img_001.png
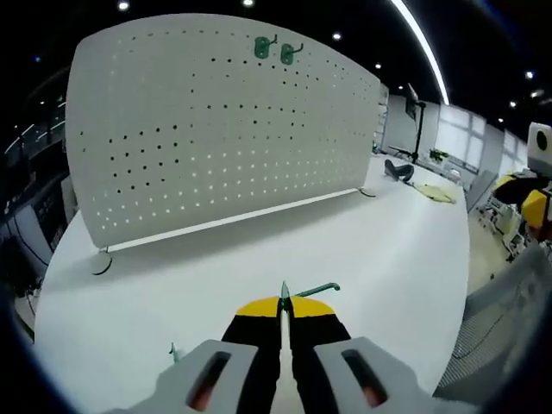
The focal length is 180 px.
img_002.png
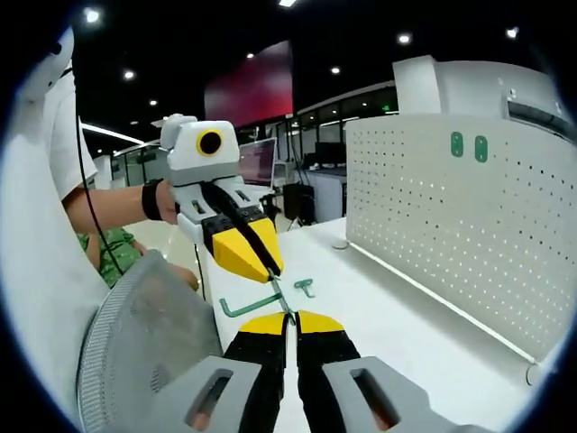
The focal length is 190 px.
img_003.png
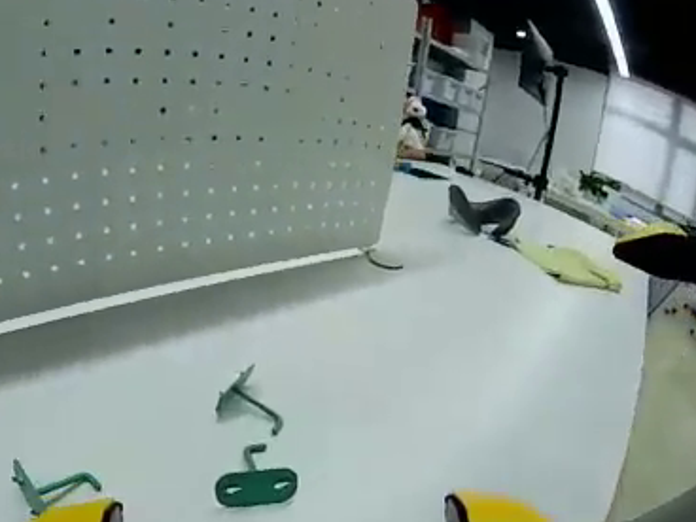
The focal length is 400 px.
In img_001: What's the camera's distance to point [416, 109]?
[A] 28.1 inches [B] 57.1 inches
B
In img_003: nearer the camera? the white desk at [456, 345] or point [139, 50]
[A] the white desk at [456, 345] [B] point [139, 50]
B
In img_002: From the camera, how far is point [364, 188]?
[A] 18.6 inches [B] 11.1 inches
A
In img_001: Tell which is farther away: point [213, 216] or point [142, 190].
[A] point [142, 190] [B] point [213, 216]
B
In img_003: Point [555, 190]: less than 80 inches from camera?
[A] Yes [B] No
B
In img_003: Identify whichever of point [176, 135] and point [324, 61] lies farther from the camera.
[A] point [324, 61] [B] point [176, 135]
A
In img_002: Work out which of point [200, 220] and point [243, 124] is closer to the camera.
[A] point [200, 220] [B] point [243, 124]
A
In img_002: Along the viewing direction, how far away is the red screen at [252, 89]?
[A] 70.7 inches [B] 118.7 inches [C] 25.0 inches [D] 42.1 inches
C
